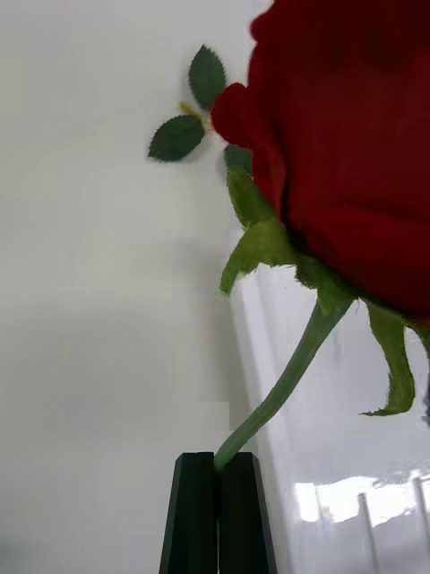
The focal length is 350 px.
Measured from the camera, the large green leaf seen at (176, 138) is 26.1cm away.
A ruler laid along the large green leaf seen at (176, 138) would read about 4.2cm.
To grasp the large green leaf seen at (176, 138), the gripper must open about 2.7cm.
